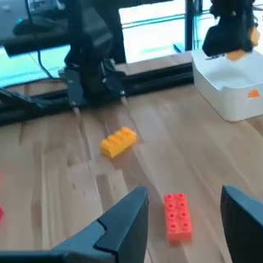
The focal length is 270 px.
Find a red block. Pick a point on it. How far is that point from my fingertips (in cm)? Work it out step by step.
Where the fingertips would meet: at (188, 196), depth: about 10.9 cm
Red block: at (178, 215), depth: about 36.2 cm
Ahead = object depth - fingertip depth = 36.2 - 10.9 = 25.3 cm
Right of the fingertips: about 1.1 cm
Down from the fingertips: about 6.9 cm
Straight-line distance = sqrt(ahead^2 + right^2 + down^2) = sqrt(25.3^2 + 1.1^2 + 6.9^2) = 26.2 cm
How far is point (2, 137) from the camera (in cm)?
54.4
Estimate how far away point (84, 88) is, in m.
0.59
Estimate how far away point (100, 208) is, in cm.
40.1
